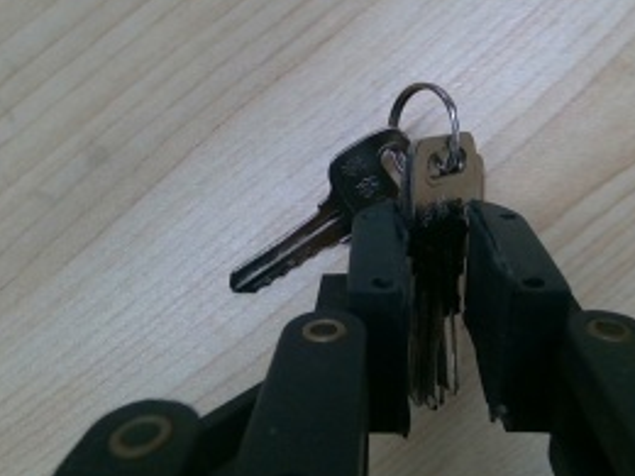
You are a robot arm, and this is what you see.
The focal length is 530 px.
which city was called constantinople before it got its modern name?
istanbul

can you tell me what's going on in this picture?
a dark gripper is closing around a bunch of keys on a light wooden surface.

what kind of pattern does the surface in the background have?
it has a pale wood grain with streaks running diagonally.

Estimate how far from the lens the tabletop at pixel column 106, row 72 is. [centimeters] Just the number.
13.3

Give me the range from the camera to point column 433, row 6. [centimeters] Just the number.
12.2

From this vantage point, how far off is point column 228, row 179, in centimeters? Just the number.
12.7

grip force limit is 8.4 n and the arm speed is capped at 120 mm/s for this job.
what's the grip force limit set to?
the grip force limit is 8.4 n.

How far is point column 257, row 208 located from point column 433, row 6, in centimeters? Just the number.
6.4

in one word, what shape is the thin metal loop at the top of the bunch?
round

